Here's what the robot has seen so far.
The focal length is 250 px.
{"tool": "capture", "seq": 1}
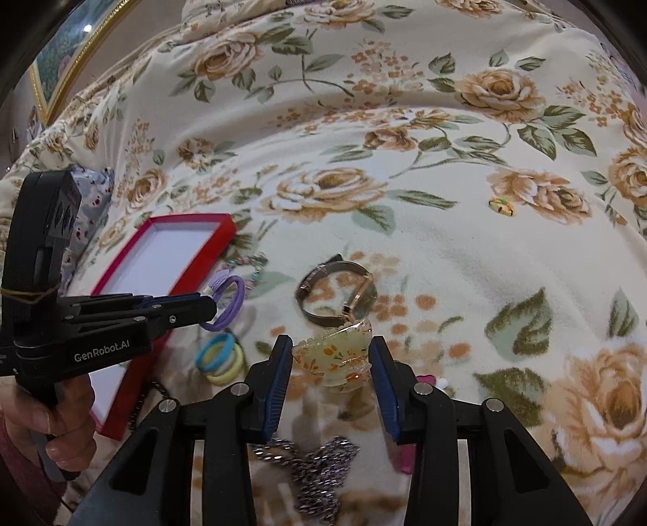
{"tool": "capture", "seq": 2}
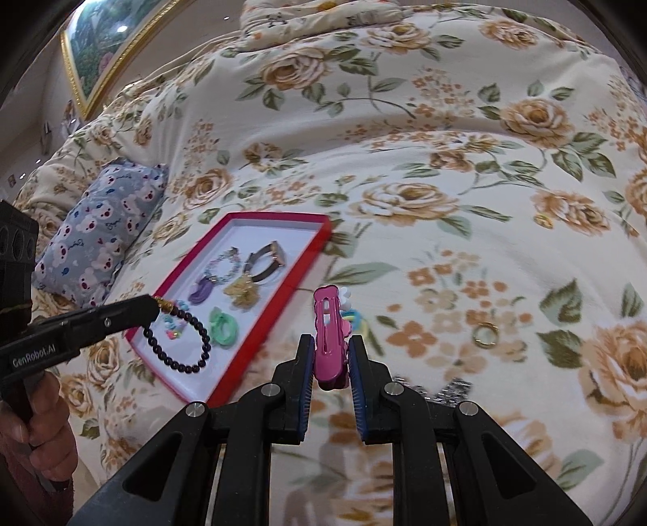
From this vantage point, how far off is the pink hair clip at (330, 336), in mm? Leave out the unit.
120
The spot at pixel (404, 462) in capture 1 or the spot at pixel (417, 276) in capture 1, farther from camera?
spot at pixel (417, 276) in capture 1
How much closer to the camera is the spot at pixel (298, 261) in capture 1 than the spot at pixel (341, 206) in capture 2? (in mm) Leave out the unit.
152
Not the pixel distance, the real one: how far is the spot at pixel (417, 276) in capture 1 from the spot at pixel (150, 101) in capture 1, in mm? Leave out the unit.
717
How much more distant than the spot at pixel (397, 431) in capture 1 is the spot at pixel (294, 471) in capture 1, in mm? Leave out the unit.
47
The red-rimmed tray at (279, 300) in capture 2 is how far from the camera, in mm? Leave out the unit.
262
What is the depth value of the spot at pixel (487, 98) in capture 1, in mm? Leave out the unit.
298
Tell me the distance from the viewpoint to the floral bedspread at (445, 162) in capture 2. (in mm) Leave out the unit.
385
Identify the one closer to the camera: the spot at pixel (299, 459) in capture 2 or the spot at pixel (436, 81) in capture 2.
spot at pixel (299, 459) in capture 2
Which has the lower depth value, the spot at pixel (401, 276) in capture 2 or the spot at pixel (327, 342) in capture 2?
spot at pixel (327, 342) in capture 2
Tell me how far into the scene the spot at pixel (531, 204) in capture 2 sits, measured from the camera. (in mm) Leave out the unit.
259
